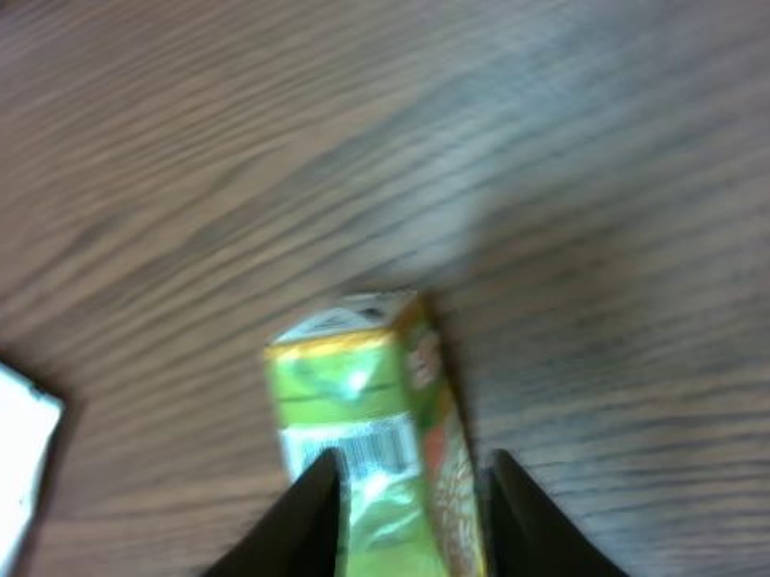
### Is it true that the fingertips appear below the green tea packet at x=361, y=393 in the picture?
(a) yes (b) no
(a)

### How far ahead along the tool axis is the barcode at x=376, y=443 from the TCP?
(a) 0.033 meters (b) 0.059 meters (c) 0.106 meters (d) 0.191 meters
(a)

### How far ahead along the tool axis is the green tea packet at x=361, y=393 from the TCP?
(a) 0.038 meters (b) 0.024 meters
(a)

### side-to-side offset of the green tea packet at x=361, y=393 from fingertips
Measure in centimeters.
1.3 centimeters left

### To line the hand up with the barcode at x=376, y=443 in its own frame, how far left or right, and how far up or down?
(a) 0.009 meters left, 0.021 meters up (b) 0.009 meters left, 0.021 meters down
(b)

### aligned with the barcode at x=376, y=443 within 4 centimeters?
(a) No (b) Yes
(b)

